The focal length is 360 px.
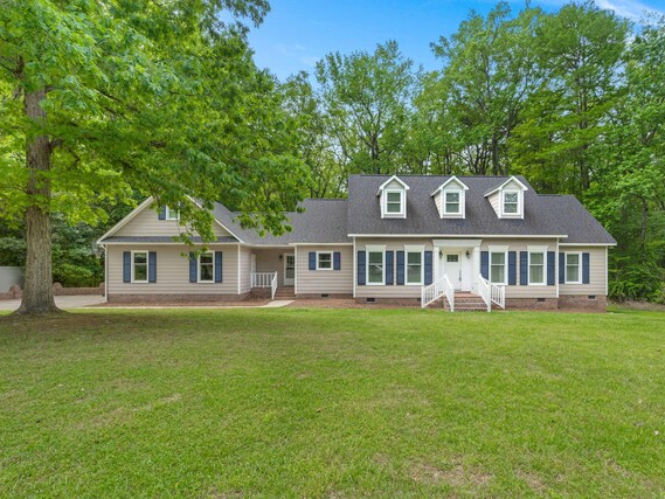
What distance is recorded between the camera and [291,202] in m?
9.13

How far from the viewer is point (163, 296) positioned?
56.8 ft

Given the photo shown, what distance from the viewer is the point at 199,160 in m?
7.21

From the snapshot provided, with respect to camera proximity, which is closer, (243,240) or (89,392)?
(89,392)

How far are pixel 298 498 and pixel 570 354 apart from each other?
19.1 ft

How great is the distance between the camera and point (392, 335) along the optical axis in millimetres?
7934

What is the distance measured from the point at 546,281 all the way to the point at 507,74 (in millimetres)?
15958

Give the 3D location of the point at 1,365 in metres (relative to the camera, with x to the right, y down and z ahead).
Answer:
(-5.04, 1.76, 5.59)

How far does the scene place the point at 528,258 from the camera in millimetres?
15641

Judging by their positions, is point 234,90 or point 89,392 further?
point 234,90

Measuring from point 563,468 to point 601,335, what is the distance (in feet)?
22.2

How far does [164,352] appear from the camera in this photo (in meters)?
6.43

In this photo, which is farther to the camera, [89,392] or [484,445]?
[89,392]

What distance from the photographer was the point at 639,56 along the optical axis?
1941 centimetres

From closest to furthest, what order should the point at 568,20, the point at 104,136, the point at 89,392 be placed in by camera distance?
the point at 89,392 < the point at 104,136 < the point at 568,20

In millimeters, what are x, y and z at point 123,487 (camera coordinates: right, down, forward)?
(-1498, 1710, 2600)

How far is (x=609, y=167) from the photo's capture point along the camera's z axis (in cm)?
1985

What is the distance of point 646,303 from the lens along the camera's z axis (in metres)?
17.0

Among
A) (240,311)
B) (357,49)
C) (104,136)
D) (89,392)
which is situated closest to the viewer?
(89,392)

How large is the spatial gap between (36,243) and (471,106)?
1031 inches

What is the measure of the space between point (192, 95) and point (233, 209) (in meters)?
2.65

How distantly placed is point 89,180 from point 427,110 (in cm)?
2366

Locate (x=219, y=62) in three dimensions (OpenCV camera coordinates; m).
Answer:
(-2.67, -4.41, 8.48)
